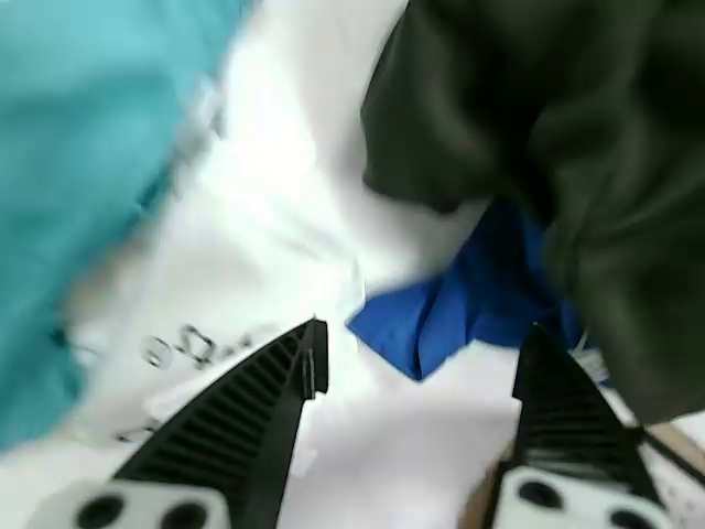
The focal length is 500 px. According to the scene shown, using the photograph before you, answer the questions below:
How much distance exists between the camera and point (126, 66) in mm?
179

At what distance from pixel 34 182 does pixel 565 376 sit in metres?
0.181

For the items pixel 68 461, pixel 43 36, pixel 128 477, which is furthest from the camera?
pixel 68 461

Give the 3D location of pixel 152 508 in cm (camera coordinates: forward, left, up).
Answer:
(7.0, 2.6, -3.5)

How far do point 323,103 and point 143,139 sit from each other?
6.9 centimetres

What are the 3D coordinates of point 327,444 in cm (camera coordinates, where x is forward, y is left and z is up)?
(24.4, 0.7, -9.1)

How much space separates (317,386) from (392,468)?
144mm

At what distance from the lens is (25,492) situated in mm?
272

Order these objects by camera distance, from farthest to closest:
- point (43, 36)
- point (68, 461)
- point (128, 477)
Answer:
point (68, 461) > point (43, 36) > point (128, 477)

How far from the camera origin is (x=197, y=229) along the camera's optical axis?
20.6cm

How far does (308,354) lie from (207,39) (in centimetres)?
13.4

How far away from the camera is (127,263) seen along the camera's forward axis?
0.216 meters

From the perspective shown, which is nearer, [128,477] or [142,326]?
[128,477]

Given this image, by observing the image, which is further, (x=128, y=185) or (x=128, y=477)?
(x=128, y=185)

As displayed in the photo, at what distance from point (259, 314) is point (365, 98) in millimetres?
101

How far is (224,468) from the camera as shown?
8.3cm

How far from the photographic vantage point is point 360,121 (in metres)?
0.196

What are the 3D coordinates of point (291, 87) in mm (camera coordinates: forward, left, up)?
(194, 19, 66)

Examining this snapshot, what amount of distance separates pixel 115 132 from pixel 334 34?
8.9cm

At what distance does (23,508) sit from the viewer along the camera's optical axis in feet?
0.907

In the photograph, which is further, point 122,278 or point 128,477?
point 122,278

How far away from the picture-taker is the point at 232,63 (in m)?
0.193

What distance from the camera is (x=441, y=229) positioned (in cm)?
20.8
